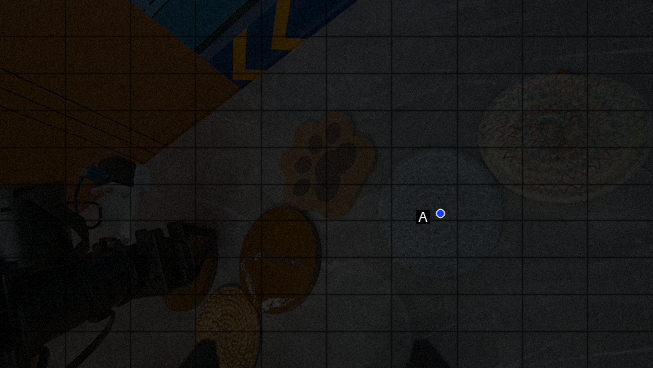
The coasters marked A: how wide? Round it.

10 cm

